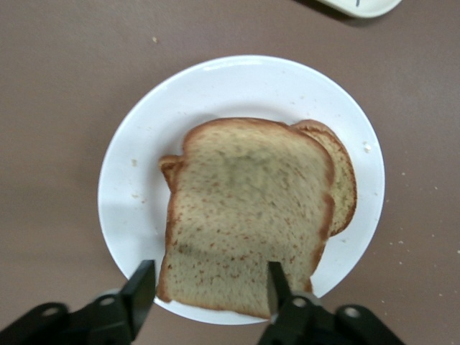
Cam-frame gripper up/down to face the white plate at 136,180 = up
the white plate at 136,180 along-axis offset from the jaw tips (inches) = 2.0
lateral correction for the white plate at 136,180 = left
